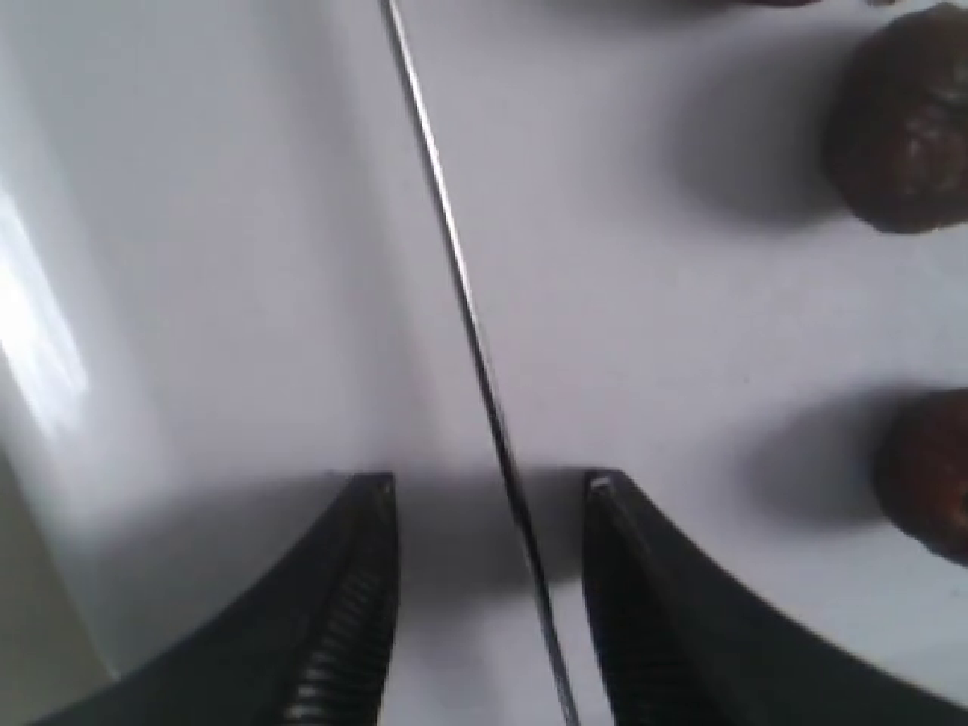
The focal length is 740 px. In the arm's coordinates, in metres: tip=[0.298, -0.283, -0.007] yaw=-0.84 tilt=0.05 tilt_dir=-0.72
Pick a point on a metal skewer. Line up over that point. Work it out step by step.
Metal skewer: at (462, 303)
Going straight down, the gripper lands at: (489, 508)
Error right in the image ≈ -0.004 m
Error up in the image ≈ 0.036 m
Image right, in the arm's axes = (cos(yaw), sin(yaw)) = (cos(-0.84), sin(-0.84)) = (0.667, -0.745)
Image up, in the arm's axes = (-sin(yaw), cos(yaw)) = (0.745, 0.667)
Move = error right * image right + error up * image up = -0.004 * (0.667, -0.745) + 0.036 * (0.745, 0.667) = (0.024, 0.027) m
Target = tip + move = (0.298, -0.283) + (0.024, 0.027) = (0.322, -0.256) m
Distance to move = sqrt(0.024^2 + 0.027^2) = 0.036 m
Lined up before moving (within 0.02 m)? 0.036 >= 0.02, so no
